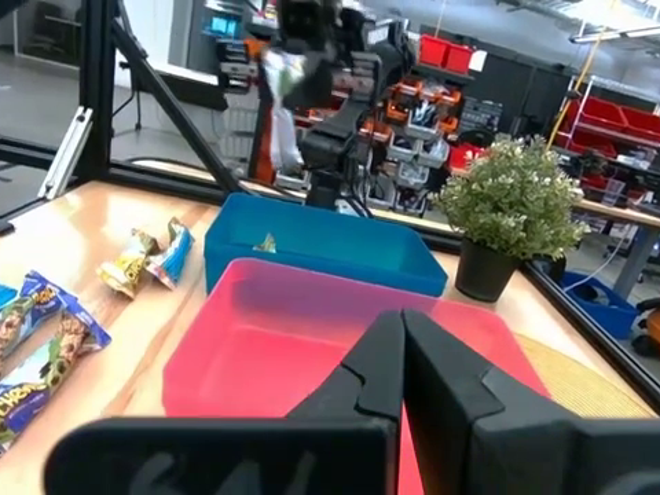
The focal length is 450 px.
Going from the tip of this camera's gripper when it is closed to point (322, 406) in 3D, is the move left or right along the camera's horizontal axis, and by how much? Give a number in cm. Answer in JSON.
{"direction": "left", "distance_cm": 1.8}

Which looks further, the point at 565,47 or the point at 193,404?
the point at 565,47

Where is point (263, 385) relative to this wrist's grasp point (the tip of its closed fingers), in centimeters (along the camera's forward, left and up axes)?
(24.9, 6.9, -9.1)

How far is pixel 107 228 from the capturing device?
22.27 inches

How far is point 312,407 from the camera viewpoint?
0.061 meters

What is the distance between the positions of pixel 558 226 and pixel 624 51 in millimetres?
4925

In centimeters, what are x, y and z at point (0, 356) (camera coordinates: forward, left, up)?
(31.0, 22.1, -7.4)

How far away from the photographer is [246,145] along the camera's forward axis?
267.7 cm

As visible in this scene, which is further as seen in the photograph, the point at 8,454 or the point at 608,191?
the point at 608,191

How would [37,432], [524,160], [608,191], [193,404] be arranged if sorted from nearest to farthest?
[193,404] < [37,432] < [524,160] < [608,191]

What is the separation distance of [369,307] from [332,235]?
0.206 metres

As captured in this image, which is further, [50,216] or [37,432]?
[50,216]

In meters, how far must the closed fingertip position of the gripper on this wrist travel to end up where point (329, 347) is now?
0.324

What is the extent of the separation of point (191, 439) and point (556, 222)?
22.33 inches

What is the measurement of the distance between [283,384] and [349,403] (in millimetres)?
318

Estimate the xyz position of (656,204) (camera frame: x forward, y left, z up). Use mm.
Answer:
(3077, -2364, 313)

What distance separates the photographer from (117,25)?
633mm

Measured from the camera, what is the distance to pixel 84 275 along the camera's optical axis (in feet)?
1.490

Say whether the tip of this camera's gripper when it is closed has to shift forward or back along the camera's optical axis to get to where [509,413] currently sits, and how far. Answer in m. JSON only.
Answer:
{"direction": "back", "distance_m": 0.052}

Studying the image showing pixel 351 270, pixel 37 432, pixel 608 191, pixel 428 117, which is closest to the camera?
pixel 37 432

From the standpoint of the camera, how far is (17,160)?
28.00 inches

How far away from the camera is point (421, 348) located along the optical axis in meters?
0.080

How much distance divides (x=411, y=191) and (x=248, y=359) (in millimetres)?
2017

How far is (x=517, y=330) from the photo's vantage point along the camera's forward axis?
545 millimetres

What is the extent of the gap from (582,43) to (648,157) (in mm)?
1480

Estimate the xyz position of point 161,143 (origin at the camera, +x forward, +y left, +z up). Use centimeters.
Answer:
(343.9, 126.5, 78.3)

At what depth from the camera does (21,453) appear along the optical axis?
0.264 m
